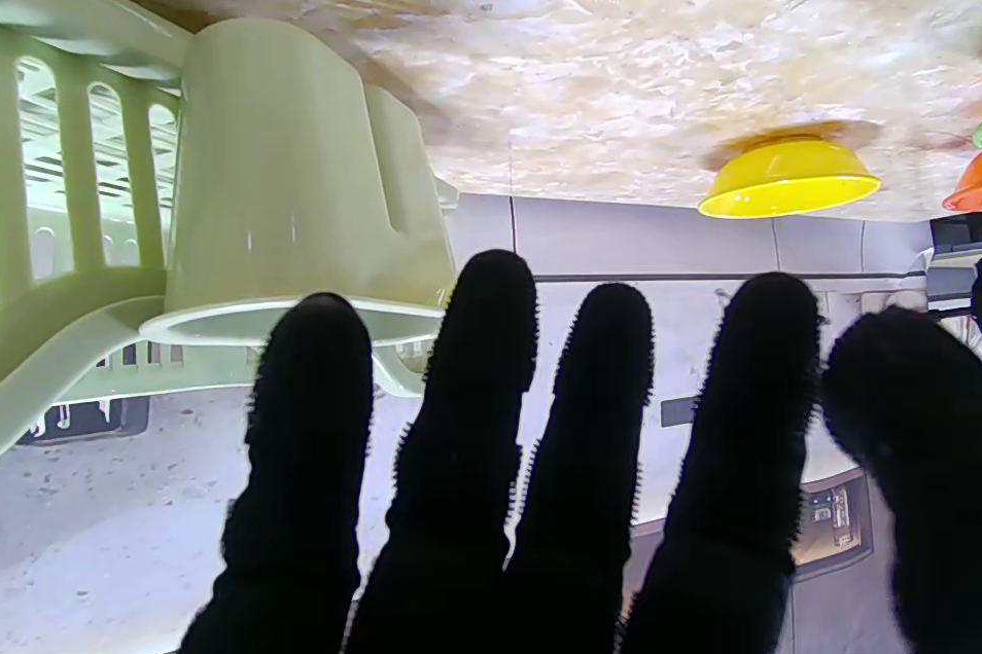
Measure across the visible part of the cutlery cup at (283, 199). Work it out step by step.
Actual span ≈ 9.7 cm
Opposite edges: (179, 183), (445, 225)
Apparent span = √((445 - 179)² + (225 - 183)²) = 269 px
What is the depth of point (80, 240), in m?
0.174
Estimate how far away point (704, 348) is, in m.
0.815
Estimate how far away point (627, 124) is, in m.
0.439
